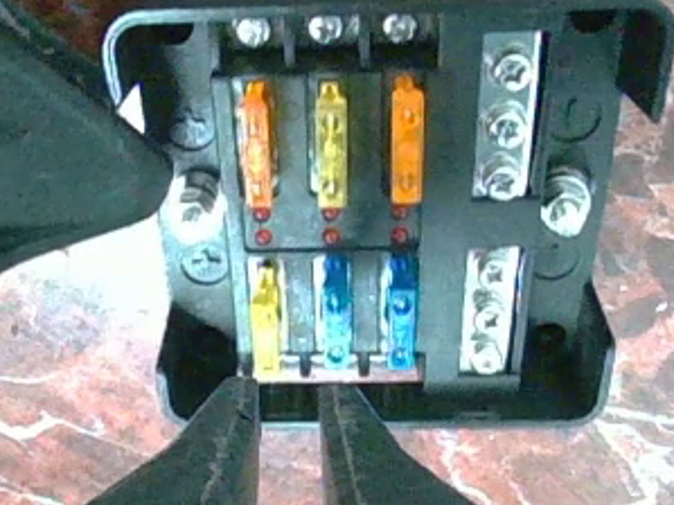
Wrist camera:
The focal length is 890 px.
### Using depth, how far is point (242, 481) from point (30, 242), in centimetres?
It's about 5.9 centimetres.

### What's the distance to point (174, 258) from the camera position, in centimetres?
17.7 centimetres or so.

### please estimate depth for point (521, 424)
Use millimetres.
176 millimetres from the camera.

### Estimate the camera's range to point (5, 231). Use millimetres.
Around 139 millimetres.

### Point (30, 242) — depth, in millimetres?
Looks like 143 millimetres.

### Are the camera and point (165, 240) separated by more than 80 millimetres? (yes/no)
Yes.

